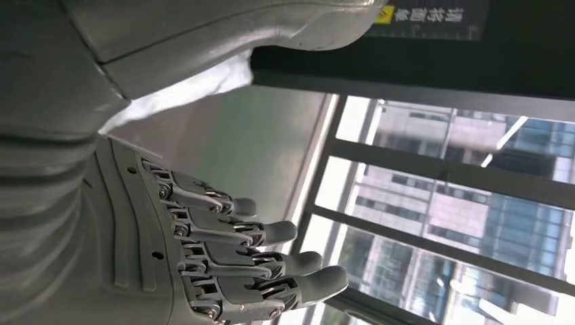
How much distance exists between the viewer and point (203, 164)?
1.308ft

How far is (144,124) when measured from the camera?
11.73 inches
